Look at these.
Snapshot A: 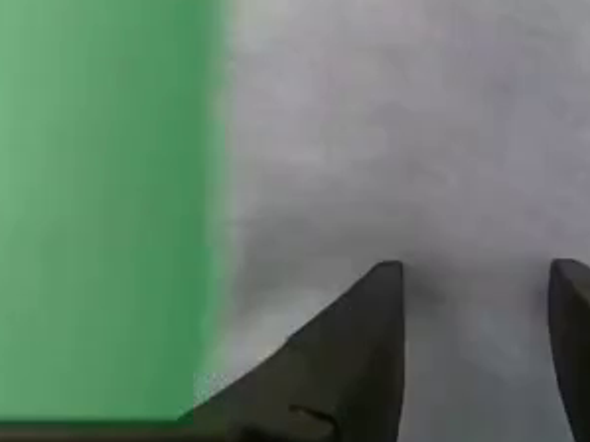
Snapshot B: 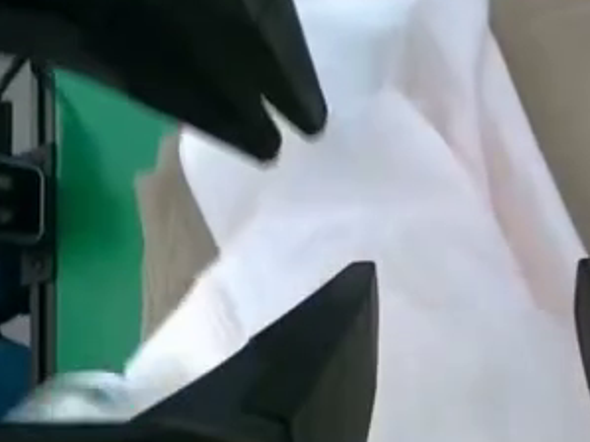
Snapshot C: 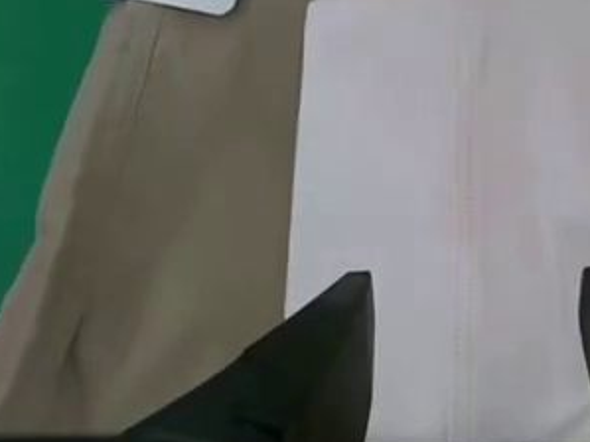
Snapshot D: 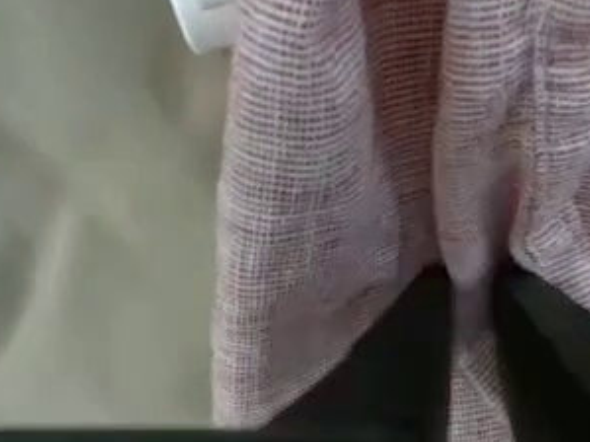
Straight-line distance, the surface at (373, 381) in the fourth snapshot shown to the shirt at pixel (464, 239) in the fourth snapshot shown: 3.5 centimetres.
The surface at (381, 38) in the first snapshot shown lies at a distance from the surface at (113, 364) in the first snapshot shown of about 8.6 centimetres.
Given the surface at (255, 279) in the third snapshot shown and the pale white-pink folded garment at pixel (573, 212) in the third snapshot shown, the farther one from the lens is the surface at (255, 279) in the third snapshot shown.
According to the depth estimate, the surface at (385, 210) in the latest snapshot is 9.3 centimetres from the camera.
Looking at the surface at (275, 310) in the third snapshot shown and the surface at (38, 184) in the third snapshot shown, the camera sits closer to the surface at (275, 310) in the third snapshot shown.
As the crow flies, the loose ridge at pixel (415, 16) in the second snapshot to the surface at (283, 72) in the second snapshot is 5.7 centimetres.
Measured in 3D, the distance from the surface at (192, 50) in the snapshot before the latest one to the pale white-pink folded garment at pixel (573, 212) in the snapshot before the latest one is 11.5 centimetres.
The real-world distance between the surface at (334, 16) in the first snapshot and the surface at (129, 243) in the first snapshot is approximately 6.3 centimetres.
